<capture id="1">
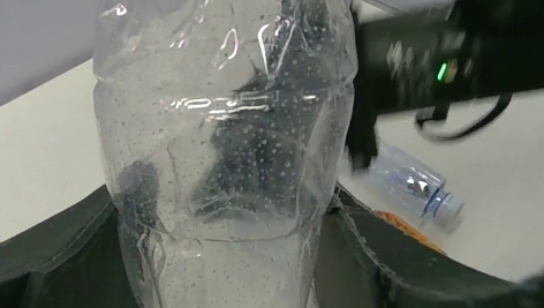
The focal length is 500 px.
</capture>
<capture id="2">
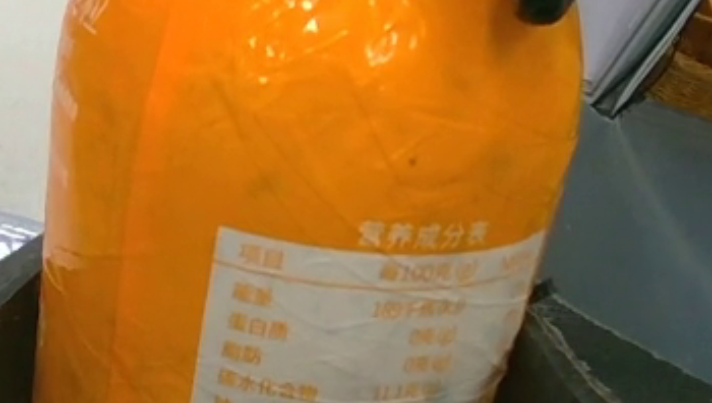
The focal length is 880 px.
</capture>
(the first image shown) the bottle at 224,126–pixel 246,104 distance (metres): 0.005
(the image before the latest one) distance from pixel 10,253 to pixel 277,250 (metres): 0.047
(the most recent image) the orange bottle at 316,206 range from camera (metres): 0.081
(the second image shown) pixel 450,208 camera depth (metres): 0.085
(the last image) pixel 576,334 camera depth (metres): 0.103
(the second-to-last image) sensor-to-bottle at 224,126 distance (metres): 0.084
